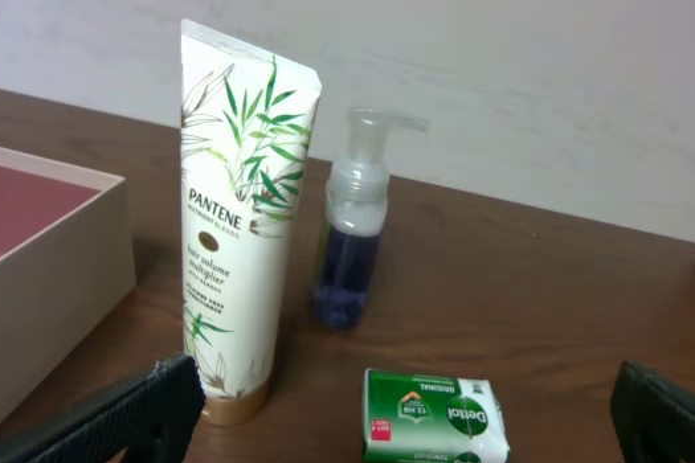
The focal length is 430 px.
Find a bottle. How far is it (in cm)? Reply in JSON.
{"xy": [358, 183], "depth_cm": 29.2}
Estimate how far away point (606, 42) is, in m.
0.526
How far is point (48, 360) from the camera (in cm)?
24.9
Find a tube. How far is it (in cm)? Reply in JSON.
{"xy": [252, 91], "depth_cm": 16.5}
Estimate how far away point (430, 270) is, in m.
0.441
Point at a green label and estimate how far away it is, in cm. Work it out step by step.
Location: (466, 416)
Endpoints: (467, 397), (467, 434)
Span in the image = 434 − 397 = 37 px
Real span ≈ 2.3 cm
Depth = focal length × real span ÷ span in the image = 430 × 2.3 ÷ 37 = 26.7 cm
